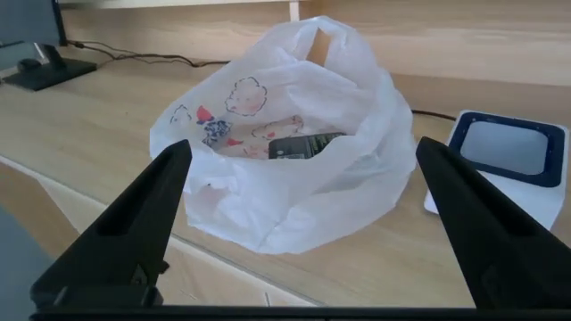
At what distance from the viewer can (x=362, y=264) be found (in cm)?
26.8

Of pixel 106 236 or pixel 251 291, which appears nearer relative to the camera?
pixel 106 236

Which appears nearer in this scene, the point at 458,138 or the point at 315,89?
the point at 458,138

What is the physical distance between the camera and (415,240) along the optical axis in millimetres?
284

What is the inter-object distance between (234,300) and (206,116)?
0.239m

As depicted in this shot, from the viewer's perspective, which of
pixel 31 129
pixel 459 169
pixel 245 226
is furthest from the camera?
pixel 31 129

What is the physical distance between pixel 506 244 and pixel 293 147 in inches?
11.56

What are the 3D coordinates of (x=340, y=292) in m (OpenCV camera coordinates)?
(0.048, 0.116, 0.250)

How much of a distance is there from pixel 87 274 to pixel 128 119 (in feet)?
1.898

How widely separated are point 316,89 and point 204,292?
33.2cm

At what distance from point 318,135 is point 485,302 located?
30.8 centimetres

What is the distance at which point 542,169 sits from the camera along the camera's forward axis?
0.853ft

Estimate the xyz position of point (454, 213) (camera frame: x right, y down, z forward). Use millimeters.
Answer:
(54, 18, 93)

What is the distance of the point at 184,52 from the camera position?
865 mm

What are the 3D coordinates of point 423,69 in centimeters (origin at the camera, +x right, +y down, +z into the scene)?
(27.3, -17.6, 57.4)

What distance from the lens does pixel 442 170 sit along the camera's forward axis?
0.099 metres

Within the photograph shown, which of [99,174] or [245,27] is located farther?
[245,27]

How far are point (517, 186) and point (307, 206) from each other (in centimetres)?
18.4

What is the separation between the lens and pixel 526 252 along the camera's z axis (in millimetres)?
68

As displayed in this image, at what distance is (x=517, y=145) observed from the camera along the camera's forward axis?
0.944ft

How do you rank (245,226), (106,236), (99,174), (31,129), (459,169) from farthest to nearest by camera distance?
(31,129) → (99,174) → (245,226) → (459,169) → (106,236)

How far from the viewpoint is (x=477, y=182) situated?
9.1 centimetres

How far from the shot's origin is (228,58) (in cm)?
80.1
